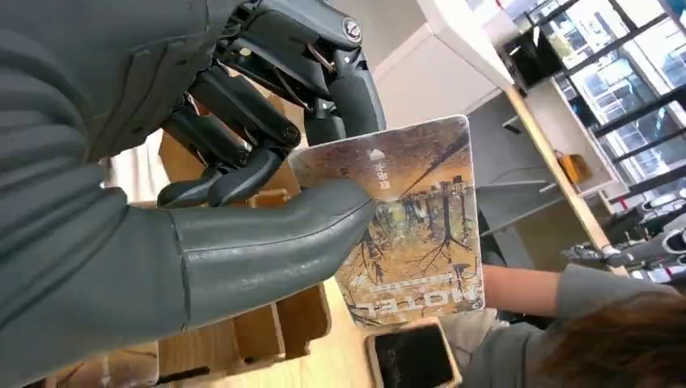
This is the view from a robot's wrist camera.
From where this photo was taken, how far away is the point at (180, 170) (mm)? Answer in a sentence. The distance between the lens and the point at (180, 170) is 262 millimetres.
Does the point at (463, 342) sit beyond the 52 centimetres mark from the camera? yes
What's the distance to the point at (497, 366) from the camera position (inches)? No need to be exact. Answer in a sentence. In camera coordinates, the point at (497, 366) has a depth of 26 inches.
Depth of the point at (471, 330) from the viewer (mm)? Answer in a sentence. The point at (471, 330) is at a depth of 757 millimetres.
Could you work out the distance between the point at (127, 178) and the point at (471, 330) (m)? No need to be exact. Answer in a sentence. Measured in 3D, the distance from the point at (127, 178) to the point at (471, 330) is 0.74 metres.
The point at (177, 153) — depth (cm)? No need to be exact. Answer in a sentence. The point at (177, 153) is at a depth of 26 centimetres.
